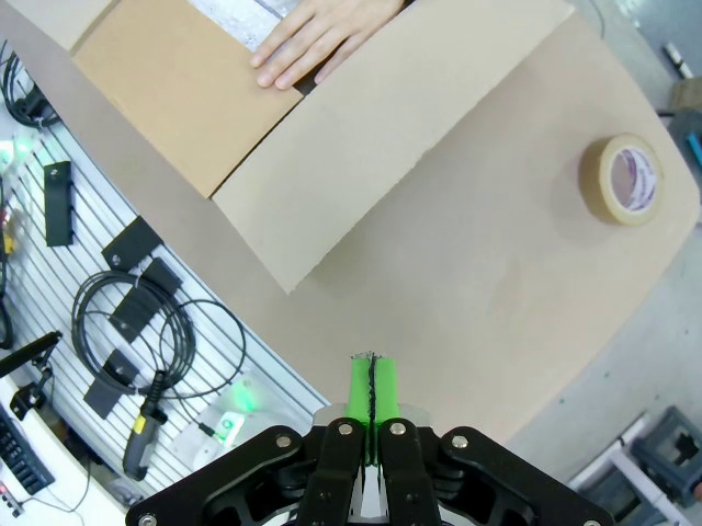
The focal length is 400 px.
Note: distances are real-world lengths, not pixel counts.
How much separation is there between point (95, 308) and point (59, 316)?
100 mm

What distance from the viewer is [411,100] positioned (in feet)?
0.911

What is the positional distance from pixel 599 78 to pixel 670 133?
0.882m

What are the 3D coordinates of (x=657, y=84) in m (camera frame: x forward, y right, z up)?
(1.229, 1.321, 0.820)

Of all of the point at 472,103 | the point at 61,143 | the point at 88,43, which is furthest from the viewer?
the point at 61,143

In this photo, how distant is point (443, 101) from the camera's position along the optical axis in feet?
0.880

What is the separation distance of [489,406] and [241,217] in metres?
0.379

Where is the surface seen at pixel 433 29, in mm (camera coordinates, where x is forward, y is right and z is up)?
(284, 66, 202)

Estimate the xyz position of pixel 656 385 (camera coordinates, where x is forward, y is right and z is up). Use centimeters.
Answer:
(141.7, 139.9, -52.0)

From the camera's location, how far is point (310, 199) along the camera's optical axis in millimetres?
291

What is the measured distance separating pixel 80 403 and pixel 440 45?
825mm

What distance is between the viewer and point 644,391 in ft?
4.658

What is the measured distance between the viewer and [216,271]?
0.442 metres

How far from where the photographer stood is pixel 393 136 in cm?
27.7

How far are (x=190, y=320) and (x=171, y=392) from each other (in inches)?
5.50

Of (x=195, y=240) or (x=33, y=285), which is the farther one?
(x=33, y=285)

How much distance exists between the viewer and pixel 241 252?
0.439m

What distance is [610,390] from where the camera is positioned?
4.634ft

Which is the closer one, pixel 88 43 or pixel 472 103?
pixel 472 103

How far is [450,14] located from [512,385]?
427mm

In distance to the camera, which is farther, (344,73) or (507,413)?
(507,413)

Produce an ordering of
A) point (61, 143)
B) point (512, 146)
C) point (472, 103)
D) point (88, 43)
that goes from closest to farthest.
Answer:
point (472, 103)
point (88, 43)
point (512, 146)
point (61, 143)

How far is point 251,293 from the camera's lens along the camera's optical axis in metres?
0.447
